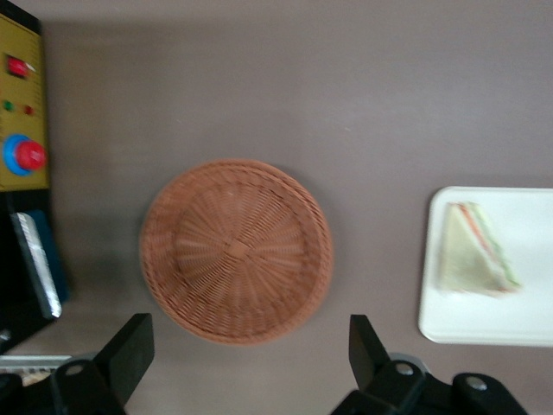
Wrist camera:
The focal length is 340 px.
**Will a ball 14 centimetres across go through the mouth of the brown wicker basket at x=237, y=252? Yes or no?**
Yes

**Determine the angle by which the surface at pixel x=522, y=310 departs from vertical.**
Approx. 90 deg

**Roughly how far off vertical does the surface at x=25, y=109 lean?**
Approx. 2 deg

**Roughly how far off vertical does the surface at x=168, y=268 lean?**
Approx. 36 deg

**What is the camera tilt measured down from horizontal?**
Approx. 81 deg

